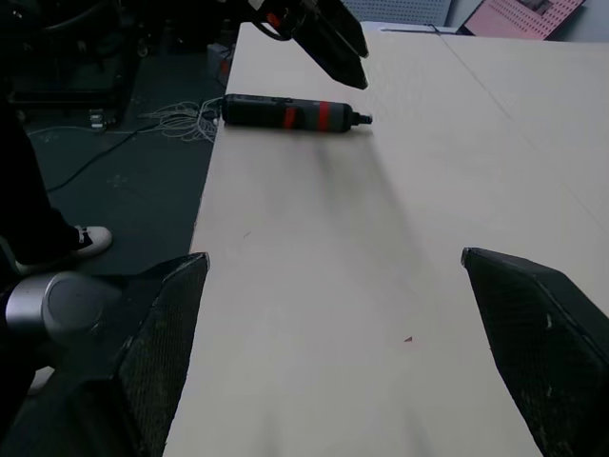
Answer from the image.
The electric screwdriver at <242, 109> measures 3.2 cm across.
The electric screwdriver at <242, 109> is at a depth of 41.1 cm.
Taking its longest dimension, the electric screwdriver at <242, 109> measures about 17.3 cm.
